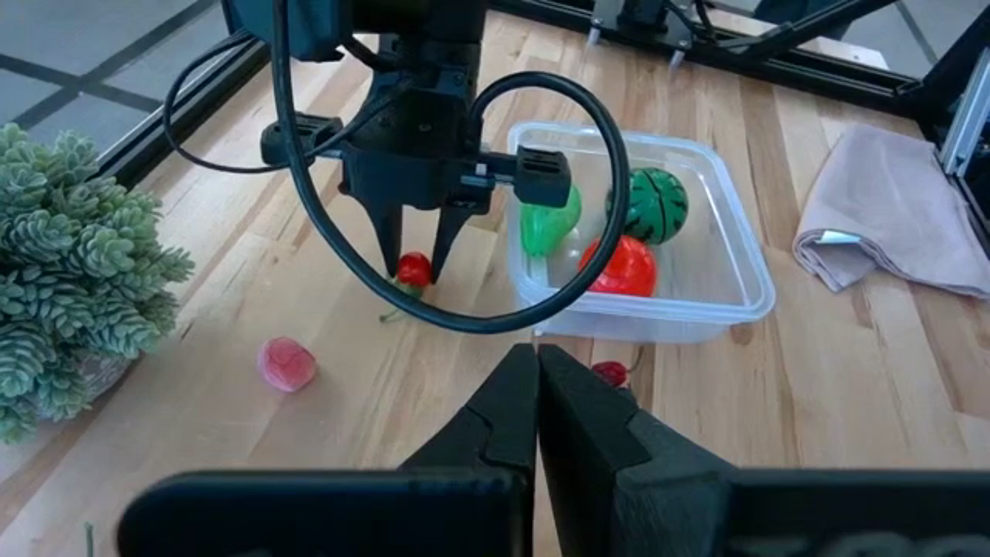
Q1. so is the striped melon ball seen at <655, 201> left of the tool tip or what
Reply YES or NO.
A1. NO.

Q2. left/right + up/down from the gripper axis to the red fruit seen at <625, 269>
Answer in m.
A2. 0.074 metres to the right, then 0.050 metres down.

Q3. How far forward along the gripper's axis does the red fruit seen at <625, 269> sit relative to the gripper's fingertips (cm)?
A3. 22.2 centimetres.

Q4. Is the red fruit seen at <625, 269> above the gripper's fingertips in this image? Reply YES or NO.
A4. YES.

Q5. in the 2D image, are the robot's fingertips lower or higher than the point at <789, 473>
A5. Higher.

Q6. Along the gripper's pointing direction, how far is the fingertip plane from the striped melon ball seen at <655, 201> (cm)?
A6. 26.4 centimetres.

